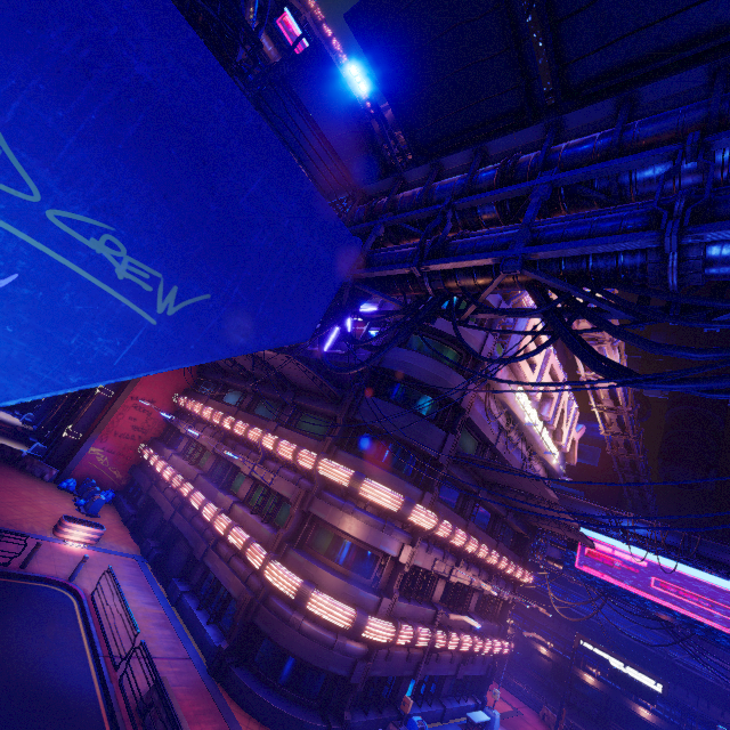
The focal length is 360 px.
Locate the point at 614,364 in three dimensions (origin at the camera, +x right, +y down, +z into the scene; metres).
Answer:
(4.34, -0.01, 6.36)

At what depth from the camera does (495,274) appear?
8438 mm

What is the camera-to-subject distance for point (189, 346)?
6094 millimetres

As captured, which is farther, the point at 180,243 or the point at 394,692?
the point at 394,692

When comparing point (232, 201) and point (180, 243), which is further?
point (232, 201)

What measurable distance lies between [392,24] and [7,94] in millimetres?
8930

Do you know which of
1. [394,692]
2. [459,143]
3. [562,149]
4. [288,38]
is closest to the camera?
[562,149]

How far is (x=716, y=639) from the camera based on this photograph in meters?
23.6

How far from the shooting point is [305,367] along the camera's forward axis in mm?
17500

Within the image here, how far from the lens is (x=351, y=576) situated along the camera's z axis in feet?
51.1

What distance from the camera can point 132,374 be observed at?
5.55 metres

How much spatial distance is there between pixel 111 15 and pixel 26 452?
34.4 meters

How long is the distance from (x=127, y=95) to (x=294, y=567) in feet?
52.7

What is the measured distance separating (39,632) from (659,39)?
24.0 metres

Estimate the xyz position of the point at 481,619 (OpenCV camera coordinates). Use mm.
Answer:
(7512, 16381, 23453)

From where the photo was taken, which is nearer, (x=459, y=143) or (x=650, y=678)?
(x=459, y=143)

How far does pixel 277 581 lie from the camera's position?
14.8 m

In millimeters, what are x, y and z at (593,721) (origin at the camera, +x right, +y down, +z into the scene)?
(23398, 36469, 37344)

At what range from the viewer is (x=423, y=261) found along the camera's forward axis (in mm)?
9133

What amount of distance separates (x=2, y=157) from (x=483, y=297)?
8.43 metres

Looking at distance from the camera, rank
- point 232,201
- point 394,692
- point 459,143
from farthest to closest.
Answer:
point 394,692, point 459,143, point 232,201

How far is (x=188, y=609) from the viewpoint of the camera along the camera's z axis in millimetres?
17438

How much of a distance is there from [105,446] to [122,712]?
21.8 metres
